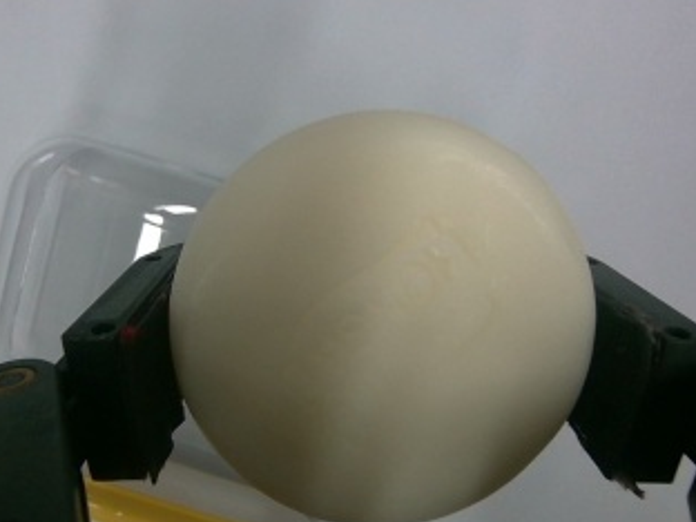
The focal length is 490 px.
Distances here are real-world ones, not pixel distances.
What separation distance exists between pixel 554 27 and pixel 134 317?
0.502ft

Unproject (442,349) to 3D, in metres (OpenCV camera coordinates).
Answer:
(0.013, 0.012, 0.069)

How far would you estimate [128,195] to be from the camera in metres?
0.164

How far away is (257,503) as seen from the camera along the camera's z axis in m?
0.172

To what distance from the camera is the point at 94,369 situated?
0.065m

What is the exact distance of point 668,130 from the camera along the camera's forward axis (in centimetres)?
15.9

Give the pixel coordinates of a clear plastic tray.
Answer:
[85,246]

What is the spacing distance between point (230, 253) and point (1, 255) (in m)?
0.148

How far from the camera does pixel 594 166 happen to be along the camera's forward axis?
161mm

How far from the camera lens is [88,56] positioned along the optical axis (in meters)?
0.159

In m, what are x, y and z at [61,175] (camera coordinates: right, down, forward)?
(-0.101, -0.030, 0.164)

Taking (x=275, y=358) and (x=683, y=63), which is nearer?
(x=275, y=358)

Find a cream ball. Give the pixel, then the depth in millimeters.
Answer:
(382, 317), 67 millimeters

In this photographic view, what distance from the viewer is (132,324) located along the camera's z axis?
0.069 metres

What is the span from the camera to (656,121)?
158 millimetres

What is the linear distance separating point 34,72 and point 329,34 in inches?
4.04
